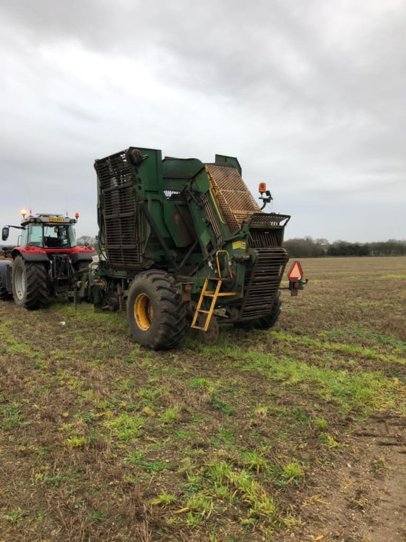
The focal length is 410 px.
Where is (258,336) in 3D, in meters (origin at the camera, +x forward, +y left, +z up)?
(7.75, -1.04, -1.23)

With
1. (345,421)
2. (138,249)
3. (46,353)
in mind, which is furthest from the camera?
(138,249)

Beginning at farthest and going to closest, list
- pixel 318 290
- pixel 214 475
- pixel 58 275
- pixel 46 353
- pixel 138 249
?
pixel 318 290
pixel 58 275
pixel 138 249
pixel 46 353
pixel 214 475

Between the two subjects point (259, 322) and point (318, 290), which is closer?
point (259, 322)

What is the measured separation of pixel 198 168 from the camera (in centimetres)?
729

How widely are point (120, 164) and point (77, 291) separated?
419 cm

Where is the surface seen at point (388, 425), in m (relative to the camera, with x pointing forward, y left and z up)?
(4.07, -1.83, -1.51)

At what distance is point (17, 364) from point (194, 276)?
10.4 ft

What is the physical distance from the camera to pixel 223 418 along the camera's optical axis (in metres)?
4.17

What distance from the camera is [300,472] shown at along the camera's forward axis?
3.14 meters

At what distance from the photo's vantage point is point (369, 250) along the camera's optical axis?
79375 millimetres

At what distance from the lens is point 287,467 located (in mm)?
3191

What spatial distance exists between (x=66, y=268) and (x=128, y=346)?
5.23 metres

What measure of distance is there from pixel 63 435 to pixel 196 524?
1.64 m

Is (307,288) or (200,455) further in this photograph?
(307,288)

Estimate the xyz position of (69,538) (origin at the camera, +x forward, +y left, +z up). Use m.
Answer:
(2.45, 0.79, -1.58)

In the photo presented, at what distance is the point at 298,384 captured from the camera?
514 centimetres

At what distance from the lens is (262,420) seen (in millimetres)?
4066

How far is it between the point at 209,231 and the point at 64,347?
314cm

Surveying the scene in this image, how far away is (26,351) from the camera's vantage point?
6598mm

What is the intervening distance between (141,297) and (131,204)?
1783mm

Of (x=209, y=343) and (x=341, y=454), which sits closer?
(x=341, y=454)

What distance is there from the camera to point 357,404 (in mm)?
4500
